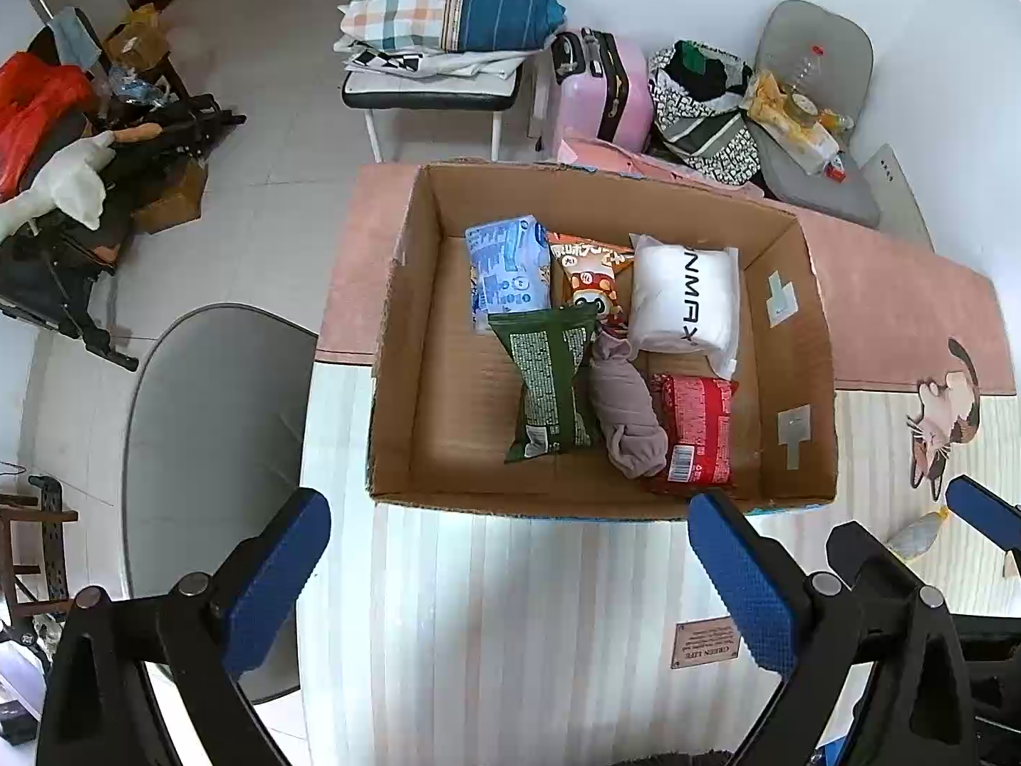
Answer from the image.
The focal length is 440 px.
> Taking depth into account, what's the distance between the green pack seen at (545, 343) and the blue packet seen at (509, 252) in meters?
The distance is about 0.084 metres.
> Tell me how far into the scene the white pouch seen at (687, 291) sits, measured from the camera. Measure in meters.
Somewhere near 0.330 metres.
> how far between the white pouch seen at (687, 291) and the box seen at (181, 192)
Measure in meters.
Close to 1.613 metres.
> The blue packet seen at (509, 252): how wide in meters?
It's about 0.064 metres across.
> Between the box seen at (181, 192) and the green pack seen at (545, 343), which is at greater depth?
The box is the farther one.
